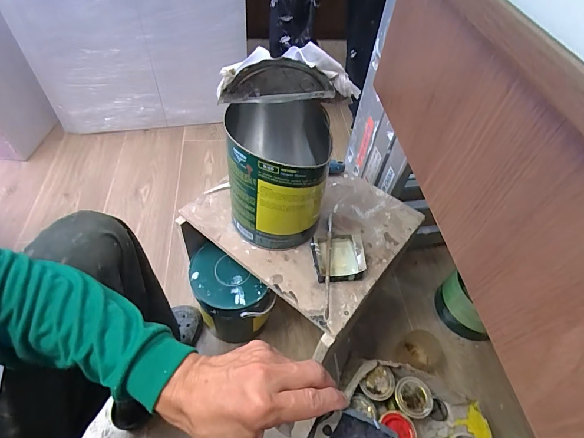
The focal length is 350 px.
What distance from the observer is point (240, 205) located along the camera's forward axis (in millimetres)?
538

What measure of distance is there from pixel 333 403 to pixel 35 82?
115.5cm

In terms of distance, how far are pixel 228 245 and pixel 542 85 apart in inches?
19.09

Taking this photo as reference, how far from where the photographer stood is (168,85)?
1.072m

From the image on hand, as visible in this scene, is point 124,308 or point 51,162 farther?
point 51,162

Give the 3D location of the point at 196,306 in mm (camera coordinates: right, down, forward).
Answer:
(-222, 203, 804)

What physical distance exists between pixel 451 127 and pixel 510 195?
0.271 feet

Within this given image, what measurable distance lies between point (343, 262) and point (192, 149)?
75.7 centimetres

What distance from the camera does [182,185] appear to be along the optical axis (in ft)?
3.508

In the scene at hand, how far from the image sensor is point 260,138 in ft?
1.930

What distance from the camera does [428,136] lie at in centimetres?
32.7

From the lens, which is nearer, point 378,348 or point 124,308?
point 124,308

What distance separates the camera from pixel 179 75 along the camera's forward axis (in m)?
1.056

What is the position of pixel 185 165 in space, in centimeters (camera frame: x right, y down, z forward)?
(-34.4, -17.3, 110.1)

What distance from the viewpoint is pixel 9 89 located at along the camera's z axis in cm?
97.0

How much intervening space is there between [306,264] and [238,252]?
4.54 inches

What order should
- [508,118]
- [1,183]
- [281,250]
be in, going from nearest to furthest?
[508,118] → [281,250] → [1,183]

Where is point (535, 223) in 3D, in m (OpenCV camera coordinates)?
(0.147, 0.003, 0.212)

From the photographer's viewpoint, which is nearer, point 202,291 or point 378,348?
point 202,291

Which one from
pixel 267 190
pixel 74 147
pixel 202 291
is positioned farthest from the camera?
pixel 74 147

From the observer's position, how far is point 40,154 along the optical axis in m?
1.056

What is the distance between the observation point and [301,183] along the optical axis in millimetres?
456

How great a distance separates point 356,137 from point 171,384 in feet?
2.395
